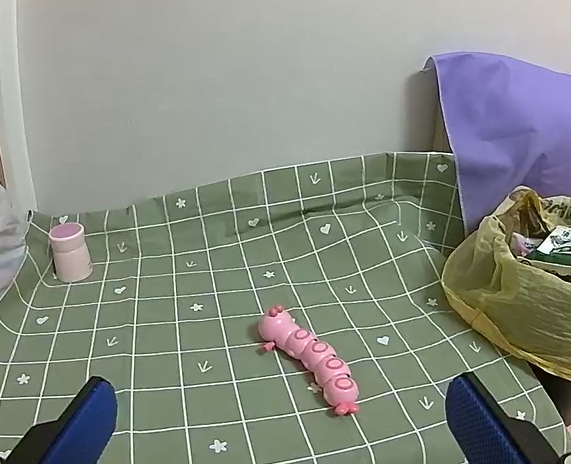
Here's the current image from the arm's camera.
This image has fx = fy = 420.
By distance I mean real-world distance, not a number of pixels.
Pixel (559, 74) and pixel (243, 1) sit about 552 mm from each other.
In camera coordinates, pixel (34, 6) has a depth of 414 mm.
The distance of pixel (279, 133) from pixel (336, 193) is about 118 mm.
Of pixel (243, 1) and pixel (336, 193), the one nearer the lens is pixel (243, 1).
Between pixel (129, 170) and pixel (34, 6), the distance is 281 mm.
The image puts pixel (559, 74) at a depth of 589 mm.
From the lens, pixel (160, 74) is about 507 mm away.
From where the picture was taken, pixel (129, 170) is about 556 mm away.
